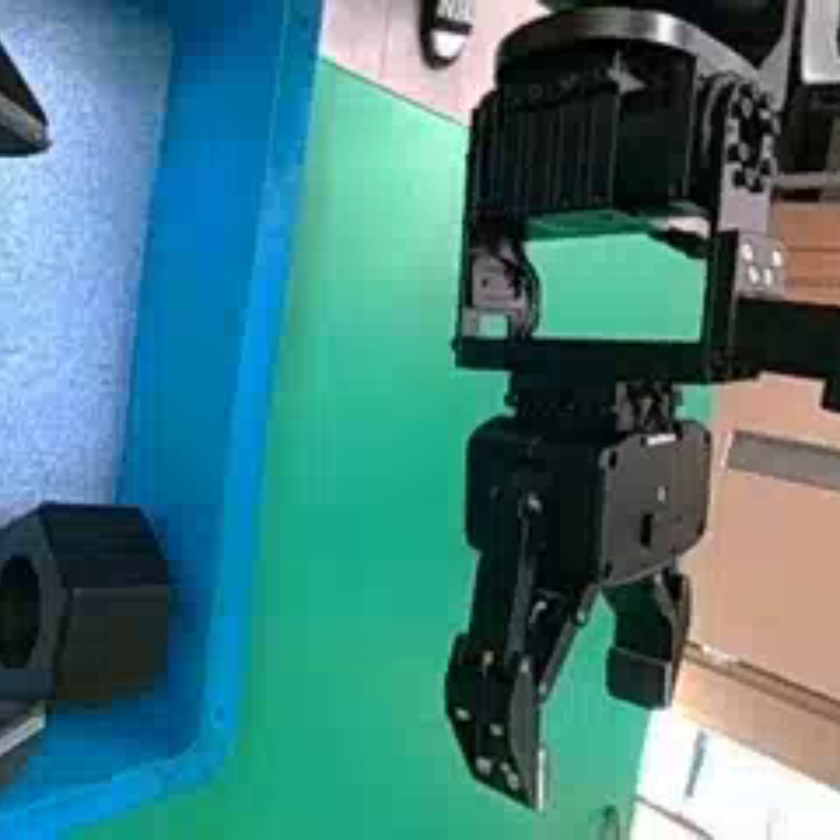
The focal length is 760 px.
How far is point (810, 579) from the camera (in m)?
2.157
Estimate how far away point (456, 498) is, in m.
0.610
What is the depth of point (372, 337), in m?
0.514
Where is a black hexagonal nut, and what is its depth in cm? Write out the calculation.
Position in the image: (78, 600)
Opposite edges: (73, 505), (73, 705)
Apparent size = 705 - 505 = 200 px
Physical size ≈ 8.6 cm
Depth = focal length * physical size / apparent size = 760 * 8.6 / 200 = 32.7 cm
